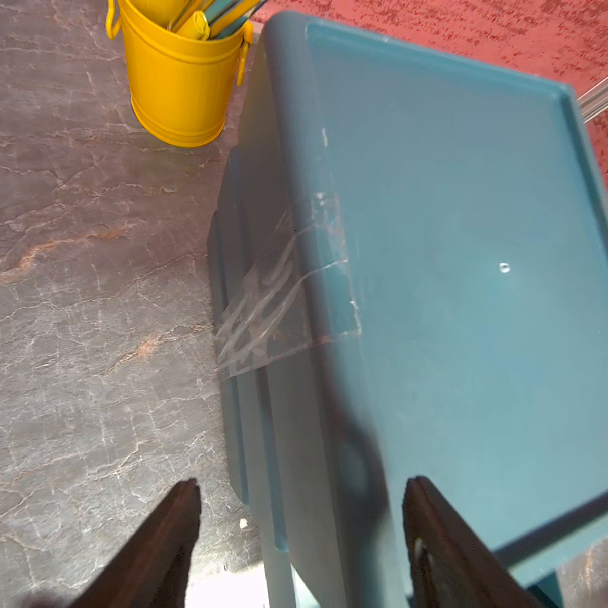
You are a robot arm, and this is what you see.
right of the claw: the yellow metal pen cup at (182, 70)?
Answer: no
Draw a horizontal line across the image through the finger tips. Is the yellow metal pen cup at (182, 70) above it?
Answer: Yes.
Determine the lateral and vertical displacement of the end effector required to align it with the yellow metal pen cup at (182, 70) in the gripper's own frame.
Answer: The gripper should go 9.2 cm to the left and 11.8 cm up.
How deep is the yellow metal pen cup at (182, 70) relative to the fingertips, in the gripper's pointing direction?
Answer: Around 24.9 cm to go.
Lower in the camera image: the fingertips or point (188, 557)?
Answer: Point (188, 557) is lower in the camera image.
